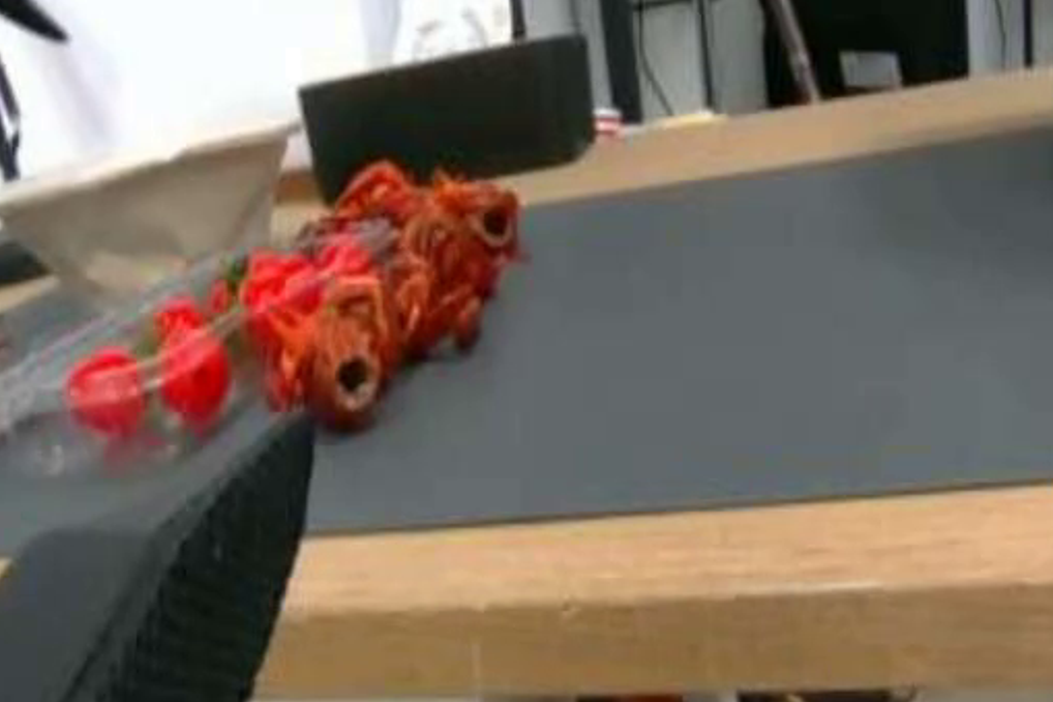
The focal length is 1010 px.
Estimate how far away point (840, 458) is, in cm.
28.7
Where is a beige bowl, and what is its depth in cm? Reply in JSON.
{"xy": [118, 222], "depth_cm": 60.6}
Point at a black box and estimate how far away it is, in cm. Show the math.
Location: (485, 112)
Endpoints: (310, 148), (590, 91)
Size in the image = sqrt((590 - 310)^2 + (148 - 91)^2) = 286 px
Physical size ≈ 23.7 cm
Distance = focal length * physical size / size in the image = 1010 * 23.7 / 286 = 83.7 cm
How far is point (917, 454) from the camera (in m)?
0.277
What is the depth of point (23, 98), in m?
1.037
